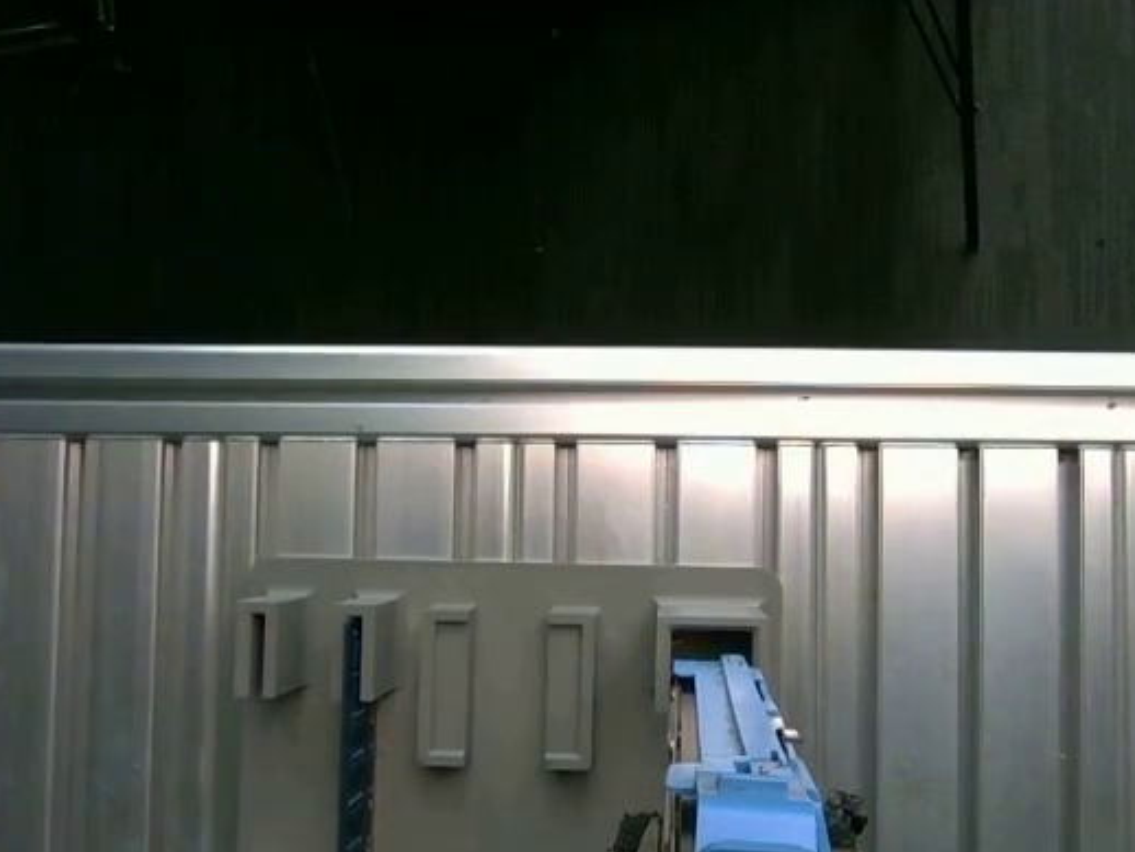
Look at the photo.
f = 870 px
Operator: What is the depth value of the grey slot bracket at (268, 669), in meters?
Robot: 0.308 m.
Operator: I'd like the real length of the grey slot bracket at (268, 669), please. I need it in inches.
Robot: 1.5 in.
